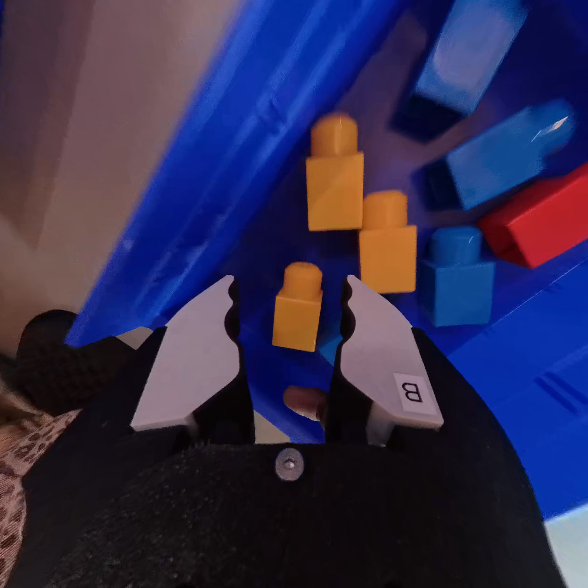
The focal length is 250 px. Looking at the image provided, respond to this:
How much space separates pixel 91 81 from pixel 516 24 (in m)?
0.24

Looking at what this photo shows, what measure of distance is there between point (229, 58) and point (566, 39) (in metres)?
0.18

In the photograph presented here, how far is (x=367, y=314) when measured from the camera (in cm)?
9.8

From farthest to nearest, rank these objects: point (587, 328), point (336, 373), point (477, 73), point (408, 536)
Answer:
point (587, 328) > point (477, 73) > point (336, 373) > point (408, 536)

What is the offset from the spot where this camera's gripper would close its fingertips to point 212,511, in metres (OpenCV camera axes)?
(-0.013, 0.047, -0.101)

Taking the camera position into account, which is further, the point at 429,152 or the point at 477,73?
the point at 429,152

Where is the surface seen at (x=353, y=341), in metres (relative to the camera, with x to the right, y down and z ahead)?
(0.020, 0.016, 0.085)

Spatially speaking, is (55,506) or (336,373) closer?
(55,506)

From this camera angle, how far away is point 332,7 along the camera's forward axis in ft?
0.28

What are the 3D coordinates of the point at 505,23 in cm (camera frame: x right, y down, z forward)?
(9.1, -11.7, 10.6)

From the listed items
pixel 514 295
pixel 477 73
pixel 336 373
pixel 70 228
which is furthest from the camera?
pixel 70 228

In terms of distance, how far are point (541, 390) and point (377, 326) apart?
0.12 m

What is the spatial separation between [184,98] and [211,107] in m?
0.12

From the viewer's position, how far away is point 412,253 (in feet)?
0.47

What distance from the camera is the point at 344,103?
150 mm

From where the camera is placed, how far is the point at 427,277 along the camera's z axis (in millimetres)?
159

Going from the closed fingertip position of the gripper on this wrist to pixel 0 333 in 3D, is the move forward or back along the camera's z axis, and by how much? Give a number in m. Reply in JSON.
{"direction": "forward", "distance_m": 0.115}

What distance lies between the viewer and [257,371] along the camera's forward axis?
0.19 m

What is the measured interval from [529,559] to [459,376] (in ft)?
0.13

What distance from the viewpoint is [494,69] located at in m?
0.11

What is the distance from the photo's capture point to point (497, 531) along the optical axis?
45mm

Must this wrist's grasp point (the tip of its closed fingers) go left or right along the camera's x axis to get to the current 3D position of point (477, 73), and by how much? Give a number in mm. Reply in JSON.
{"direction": "right", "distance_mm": 86}

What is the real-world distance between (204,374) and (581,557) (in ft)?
1.37

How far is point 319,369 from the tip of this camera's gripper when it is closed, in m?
0.10

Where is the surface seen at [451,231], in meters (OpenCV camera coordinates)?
(0.092, -0.037, 0.144)

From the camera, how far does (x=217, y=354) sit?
79 mm
